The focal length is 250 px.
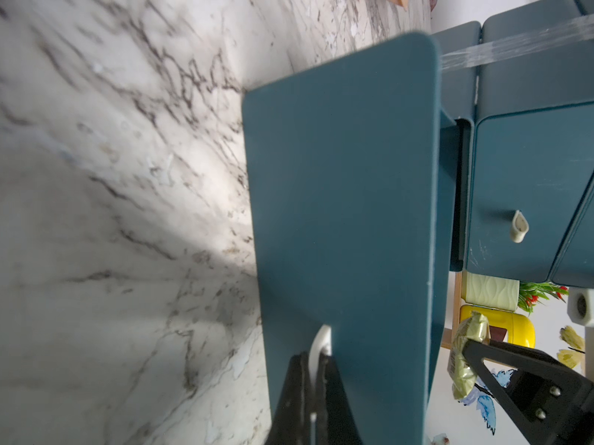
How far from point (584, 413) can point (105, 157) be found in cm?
31.3

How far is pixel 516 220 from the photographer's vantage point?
0.174 m

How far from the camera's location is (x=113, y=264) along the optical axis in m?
0.067

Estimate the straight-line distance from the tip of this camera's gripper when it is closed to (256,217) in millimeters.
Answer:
58

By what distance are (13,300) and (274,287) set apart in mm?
72

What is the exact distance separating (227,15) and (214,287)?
0.093 metres

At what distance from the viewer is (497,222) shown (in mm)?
184

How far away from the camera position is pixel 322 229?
84 millimetres

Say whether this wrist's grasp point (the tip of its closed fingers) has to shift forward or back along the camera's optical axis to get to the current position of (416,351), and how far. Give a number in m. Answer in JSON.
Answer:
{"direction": "back", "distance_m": 0.022}

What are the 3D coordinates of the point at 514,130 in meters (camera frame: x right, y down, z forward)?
(0.134, -0.053, 0.148)

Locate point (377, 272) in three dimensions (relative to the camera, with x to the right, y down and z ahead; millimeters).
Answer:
(24, 14, 74)

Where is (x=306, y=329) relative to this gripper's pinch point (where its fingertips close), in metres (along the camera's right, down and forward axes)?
(-0.001, -0.012, 0.003)

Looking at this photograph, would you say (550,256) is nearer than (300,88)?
No

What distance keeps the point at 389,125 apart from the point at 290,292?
0.067 m

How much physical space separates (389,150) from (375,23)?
0.221 metres

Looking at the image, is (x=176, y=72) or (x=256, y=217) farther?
(x=256, y=217)

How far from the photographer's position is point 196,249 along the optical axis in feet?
0.284

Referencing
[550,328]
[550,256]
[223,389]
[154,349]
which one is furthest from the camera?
[550,328]

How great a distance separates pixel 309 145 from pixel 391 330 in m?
0.060

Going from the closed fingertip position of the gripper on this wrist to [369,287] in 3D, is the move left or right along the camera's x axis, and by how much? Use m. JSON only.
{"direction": "right", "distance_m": 0.018}

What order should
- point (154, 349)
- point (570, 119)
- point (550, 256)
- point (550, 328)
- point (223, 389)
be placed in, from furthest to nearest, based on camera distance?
point (550, 328), point (550, 256), point (570, 119), point (223, 389), point (154, 349)

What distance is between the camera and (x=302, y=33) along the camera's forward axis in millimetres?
130

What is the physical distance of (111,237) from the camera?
6.7 centimetres

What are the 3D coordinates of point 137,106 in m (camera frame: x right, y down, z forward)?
(-0.043, -0.029, 0.070)

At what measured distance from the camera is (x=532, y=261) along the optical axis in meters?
0.189

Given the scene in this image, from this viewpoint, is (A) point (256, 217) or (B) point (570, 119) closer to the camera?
(A) point (256, 217)

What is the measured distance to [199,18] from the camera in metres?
0.084
